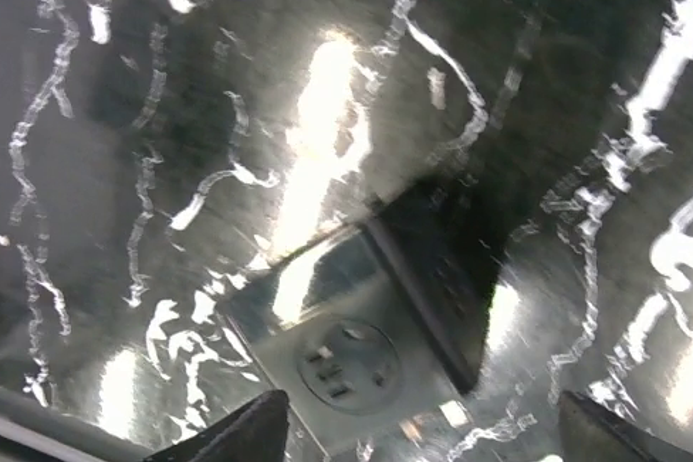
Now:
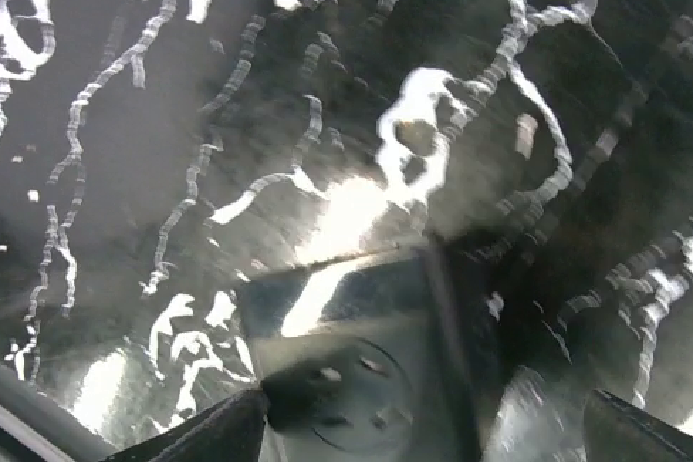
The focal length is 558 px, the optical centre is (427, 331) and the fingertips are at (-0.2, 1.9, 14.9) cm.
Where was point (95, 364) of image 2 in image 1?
[105, 379]
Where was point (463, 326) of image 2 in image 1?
[422, 278]
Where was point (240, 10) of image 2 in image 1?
[140, 22]
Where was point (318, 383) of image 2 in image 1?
[316, 362]
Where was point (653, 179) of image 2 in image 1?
[562, 106]
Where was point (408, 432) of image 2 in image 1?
[401, 383]
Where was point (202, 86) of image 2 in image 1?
[125, 103]
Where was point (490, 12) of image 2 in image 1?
out of view
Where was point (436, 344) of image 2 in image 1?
[404, 300]
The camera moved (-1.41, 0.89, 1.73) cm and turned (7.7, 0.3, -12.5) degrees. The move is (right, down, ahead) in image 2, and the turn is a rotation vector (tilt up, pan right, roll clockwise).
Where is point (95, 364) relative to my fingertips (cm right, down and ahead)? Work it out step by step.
Same point in image 1: (105, 379)
Lens distortion: small
Without the rotation = (105, 379) rotated by (-7.7, -0.3, 12.5) degrees = (86, 382)
Shift in y = 382 - 364 = 18 px
Pixels from centre = 382 - 331 = 51 px
Depth = (focal length × move down - pixels from centre × move ahead) / shift = (558 × 0.89 - 51 × 1.73) / 18 = (496.62 - 88.23) / 18 = 408.39 / 18 = 22.7 cm
Right of the camera = (x - centre x) × depth / focal length = (95 - 427) × 22.7 / 558 = -13.5 cm
Down from the camera = (y - centre y) × depth / focal length = (364 - 331) × 22.7 / 558 = 1.3 cm
Offset = (right, down, depth) - fingertips = (-13.5, 1.3, 22.7) - (-0.2, 1.9, 14.9) = (-13.3, -0.6, 7.8) cm
Between the fingers? no
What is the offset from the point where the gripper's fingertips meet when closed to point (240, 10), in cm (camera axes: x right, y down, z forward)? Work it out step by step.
Same point in image 1: (140, 22)
Lens distortion: small
Without the rotation = (140, 22) rotated by (-7.7, -0.3, 12.5) degrees = (217, 63)
Shift in y = 63 - 10 = 53 px
Pixels from centre = 63 - 331 = -268 px
Depth = (focal length × move down - pixels from centre × move ahead) / shift = (558 × 0.89 - (-268) × 1.73) / 53 = (496.62 - (-463.64)) / 53 = 960.26 / 53 = 18.1 cm
Right of the camera = (x - centre x) × depth / focal length = (240 - 427) × 18.1 / 558 = -6.1 cm
Down from the camera = (y - centre y) × depth / focal length = (10 - 331) × 18.1 / 558 = -10.4 cm
Offset = (right, down, depth) - fingertips = (-6.1, -10.4, 18.1) - (-0.2, 1.9, 14.9) = (-5.9, -12.3, 3.2) cm
Between the fingers? no
